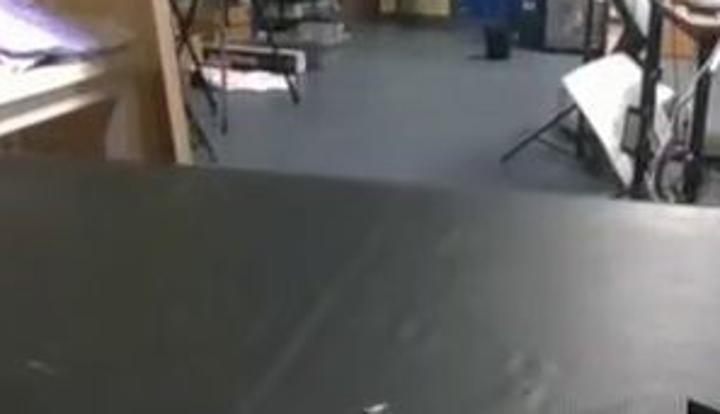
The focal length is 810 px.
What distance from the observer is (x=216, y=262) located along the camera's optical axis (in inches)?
20.05

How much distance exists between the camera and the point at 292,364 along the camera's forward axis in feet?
1.294

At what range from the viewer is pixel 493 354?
0.392 meters

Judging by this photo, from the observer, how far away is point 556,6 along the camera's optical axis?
233.48 inches

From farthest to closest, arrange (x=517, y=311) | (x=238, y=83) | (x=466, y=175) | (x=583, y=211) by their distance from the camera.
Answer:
(x=238, y=83) → (x=466, y=175) → (x=583, y=211) → (x=517, y=311)

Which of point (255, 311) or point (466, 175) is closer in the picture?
point (255, 311)

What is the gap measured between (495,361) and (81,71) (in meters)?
0.938

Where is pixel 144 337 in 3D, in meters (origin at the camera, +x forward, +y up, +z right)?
(0.425, -0.066, -0.105)

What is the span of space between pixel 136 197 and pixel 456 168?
108.95 inches

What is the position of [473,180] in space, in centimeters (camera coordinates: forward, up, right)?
(318.3, 10.6, 46.1)

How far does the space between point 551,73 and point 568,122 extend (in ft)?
4.841

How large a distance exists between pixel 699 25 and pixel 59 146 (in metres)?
1.538

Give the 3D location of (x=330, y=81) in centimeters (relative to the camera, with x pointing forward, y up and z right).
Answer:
(497.4, 75.6, -15.1)

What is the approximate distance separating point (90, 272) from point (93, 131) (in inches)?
34.49

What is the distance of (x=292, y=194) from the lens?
2.027 ft

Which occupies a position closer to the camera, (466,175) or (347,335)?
(347,335)

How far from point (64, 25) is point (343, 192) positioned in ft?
2.396

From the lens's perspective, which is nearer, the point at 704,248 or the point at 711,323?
the point at 711,323

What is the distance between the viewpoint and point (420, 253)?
511mm

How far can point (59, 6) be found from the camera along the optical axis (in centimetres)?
156.8

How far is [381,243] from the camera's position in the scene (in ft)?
1.737

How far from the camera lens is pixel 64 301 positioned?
0.467 m

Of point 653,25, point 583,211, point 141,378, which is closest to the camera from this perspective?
point 141,378
